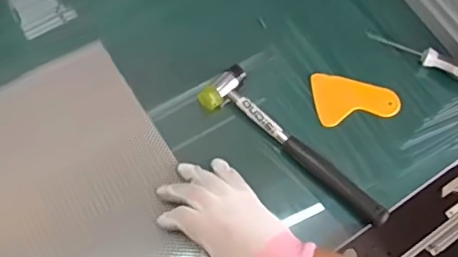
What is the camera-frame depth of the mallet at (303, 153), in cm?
59.1
